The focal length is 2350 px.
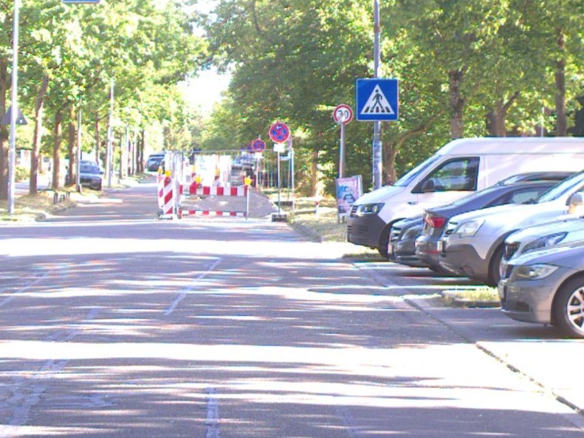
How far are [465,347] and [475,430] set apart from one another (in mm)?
6624

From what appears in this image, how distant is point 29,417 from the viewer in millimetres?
14540

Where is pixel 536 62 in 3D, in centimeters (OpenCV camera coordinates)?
(525, -335, 5065)

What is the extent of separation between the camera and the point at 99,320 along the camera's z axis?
77.3 feet

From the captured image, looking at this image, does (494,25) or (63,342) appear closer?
(63,342)

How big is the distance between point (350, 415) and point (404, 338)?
6.96 metres

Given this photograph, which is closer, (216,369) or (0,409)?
(0,409)

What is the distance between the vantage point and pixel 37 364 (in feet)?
60.9

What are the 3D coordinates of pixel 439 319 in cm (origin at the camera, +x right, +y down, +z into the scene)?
(153, 103, 2432)

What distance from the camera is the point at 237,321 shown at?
23475mm

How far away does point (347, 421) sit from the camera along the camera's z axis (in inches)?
569

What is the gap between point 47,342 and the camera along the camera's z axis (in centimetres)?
2083

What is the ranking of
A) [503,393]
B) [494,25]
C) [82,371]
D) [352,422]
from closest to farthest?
[352,422] < [503,393] < [82,371] < [494,25]

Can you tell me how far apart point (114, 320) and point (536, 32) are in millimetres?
29929

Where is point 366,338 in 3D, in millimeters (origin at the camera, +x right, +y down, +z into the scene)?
(674, 1069, 21213)

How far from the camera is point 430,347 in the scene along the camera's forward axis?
20501mm

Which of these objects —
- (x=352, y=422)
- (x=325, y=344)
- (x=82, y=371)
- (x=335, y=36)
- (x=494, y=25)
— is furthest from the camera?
(x=335, y=36)

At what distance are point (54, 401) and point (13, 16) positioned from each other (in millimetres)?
62220

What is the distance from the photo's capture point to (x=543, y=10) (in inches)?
2005

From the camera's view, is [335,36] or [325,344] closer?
[325,344]

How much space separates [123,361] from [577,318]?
5155 mm

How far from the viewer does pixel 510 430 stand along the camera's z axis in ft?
46.2

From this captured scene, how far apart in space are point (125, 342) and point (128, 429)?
7.02 metres
